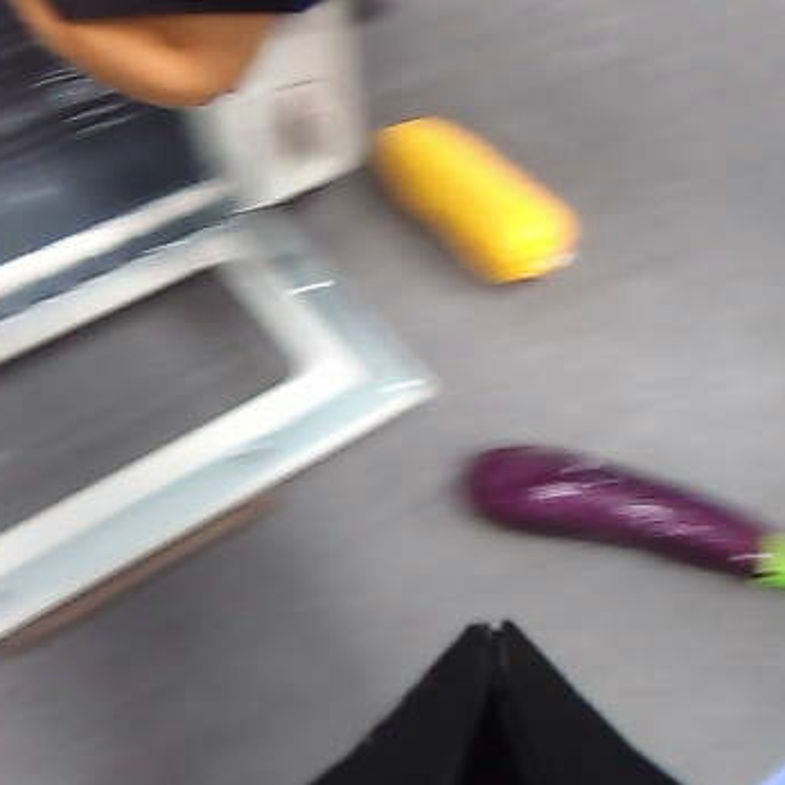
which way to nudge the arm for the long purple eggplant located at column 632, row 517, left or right right
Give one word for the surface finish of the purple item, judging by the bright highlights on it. Glossy
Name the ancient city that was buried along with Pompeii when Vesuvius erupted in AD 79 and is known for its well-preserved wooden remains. Herculaneum
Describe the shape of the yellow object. It is a short, thick cylinder with rounded ends.
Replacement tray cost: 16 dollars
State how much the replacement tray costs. The replacement tray costs 16 dollars.
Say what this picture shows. A blurry view from above a grey surface shows a purple eggplant, a yellow cylindrical object and a white-framed appliance with its door open, with dark gripper jaws at the bottom.
